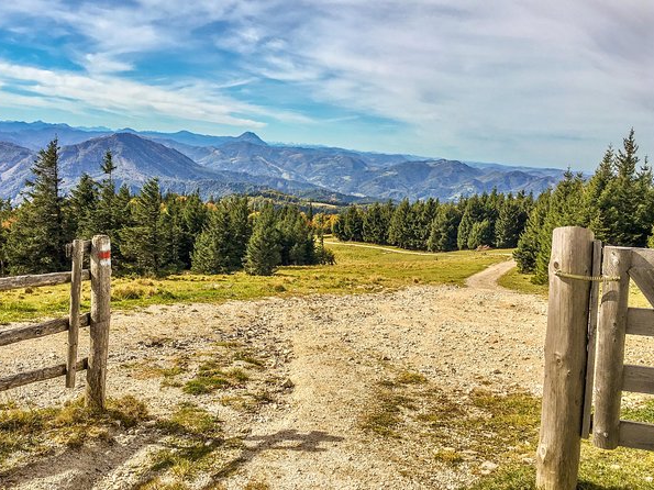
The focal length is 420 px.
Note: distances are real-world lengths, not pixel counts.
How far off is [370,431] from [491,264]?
70.2 metres

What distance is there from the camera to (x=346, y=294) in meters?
31.4

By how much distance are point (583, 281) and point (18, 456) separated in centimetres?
881

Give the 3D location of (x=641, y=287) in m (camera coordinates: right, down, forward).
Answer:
(3.55, 0.48, 4.81)

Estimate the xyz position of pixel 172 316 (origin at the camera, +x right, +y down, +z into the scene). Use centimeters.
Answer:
(-734, 341, 1958)

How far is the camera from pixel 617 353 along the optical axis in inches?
193

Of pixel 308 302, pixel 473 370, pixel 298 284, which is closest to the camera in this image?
pixel 473 370

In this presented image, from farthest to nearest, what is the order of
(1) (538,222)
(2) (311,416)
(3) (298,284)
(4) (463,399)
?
(1) (538,222) > (3) (298,284) > (4) (463,399) > (2) (311,416)

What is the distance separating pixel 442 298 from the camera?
104ft

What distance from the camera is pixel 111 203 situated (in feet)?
219

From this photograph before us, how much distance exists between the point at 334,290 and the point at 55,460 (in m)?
26.9

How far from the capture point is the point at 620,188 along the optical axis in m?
51.9

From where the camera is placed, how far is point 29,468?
641 cm

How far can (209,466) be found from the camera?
22.4 feet

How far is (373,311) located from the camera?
2517cm

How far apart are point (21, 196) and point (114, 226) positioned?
12897 mm

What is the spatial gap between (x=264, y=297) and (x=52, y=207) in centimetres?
4823

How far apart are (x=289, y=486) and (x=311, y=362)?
7593mm

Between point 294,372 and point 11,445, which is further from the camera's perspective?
point 294,372

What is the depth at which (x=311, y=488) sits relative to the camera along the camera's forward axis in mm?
6342

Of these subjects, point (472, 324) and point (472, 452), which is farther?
point (472, 324)

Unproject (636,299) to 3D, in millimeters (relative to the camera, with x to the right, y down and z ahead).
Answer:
(23706, 4181, 32570)

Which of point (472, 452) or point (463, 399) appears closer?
point (472, 452)
